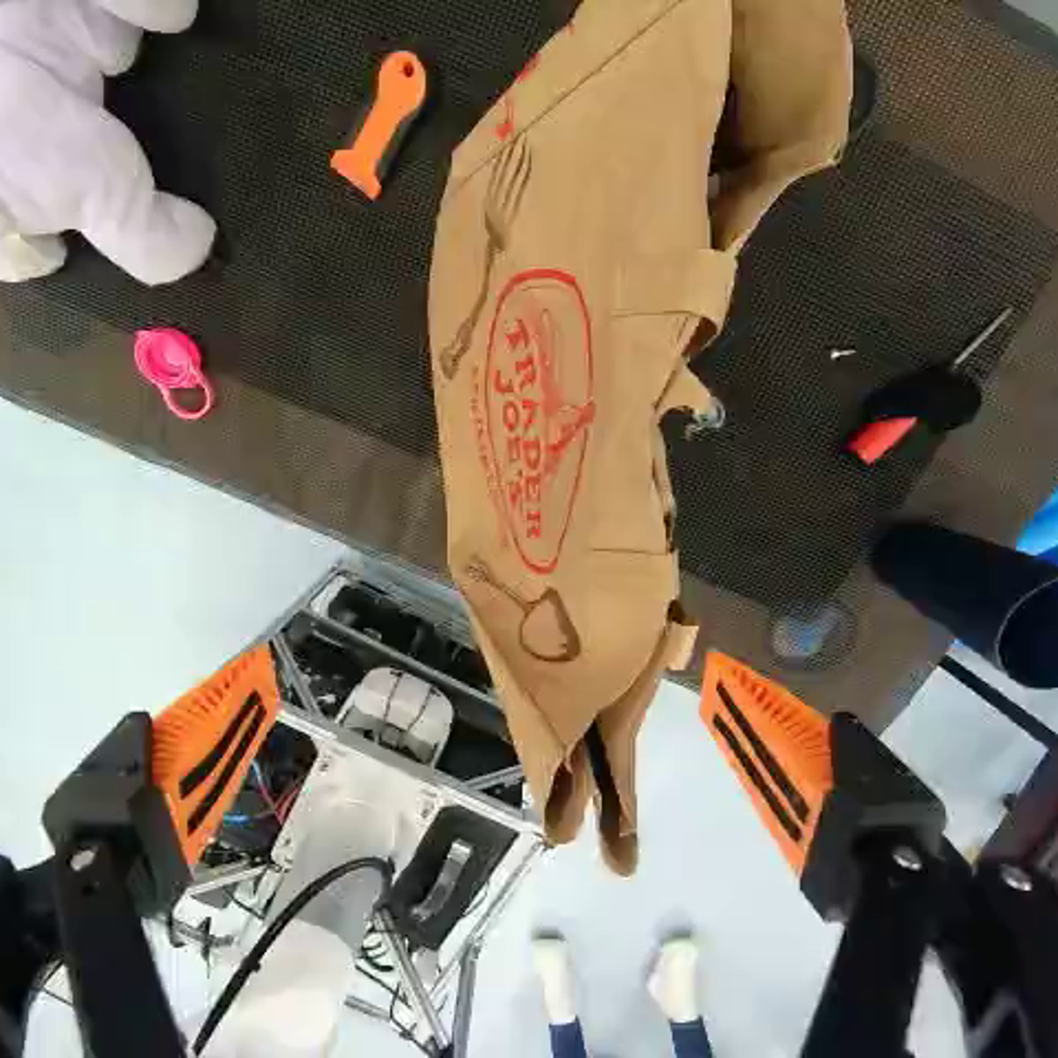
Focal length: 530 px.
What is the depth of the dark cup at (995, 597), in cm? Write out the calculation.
Real size ≈ 8.2 cm
Opposite edges: (977, 651), (1012, 549)
Size in the image = √((1012 - 977)² + (651 - 549)²) = 108 px
Distance = focal length × real size / size in the image = 530 × 8.2 / 108 = 40.2 cm
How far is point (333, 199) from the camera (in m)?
0.45
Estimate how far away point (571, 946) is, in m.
1.61
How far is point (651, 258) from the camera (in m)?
0.20
